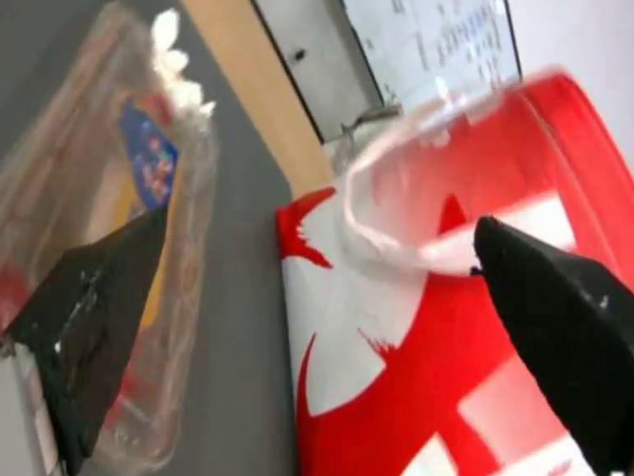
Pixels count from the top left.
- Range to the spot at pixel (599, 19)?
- 266.1 centimeters
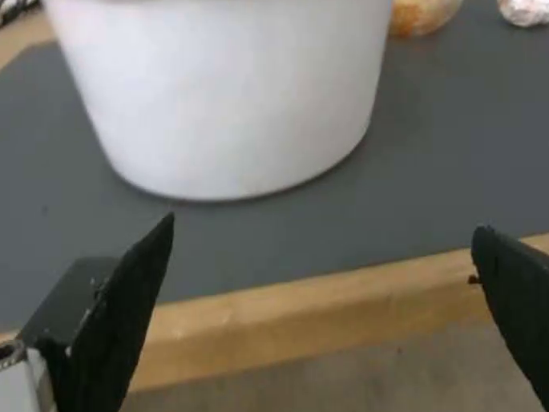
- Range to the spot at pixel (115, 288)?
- 9.3 centimeters
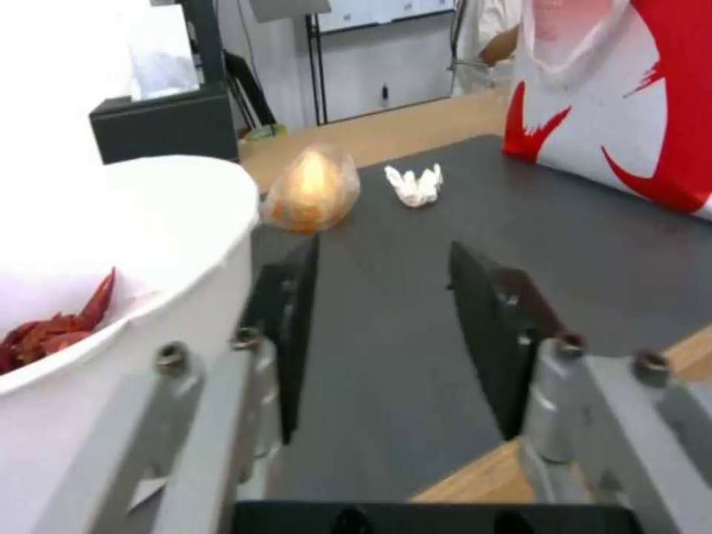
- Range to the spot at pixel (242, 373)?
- 7.3 centimeters
